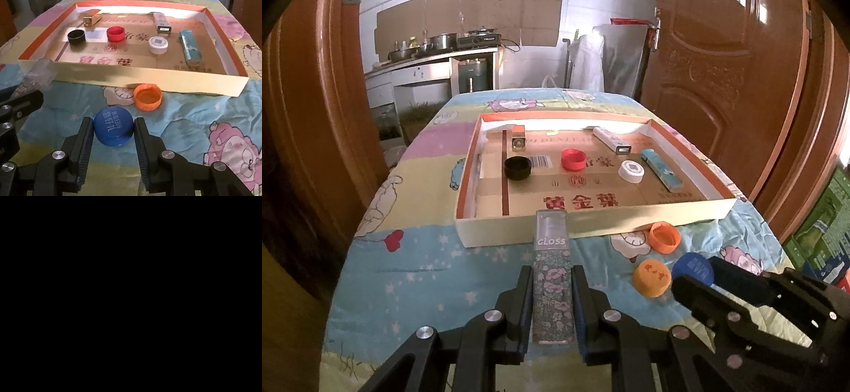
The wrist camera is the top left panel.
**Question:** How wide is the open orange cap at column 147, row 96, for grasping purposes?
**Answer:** 3.1 cm

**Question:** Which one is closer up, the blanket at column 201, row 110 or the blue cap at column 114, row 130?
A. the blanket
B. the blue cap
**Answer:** B

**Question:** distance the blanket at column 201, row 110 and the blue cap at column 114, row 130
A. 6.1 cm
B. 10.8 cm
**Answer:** B

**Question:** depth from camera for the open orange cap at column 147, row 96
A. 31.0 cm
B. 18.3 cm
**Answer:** B

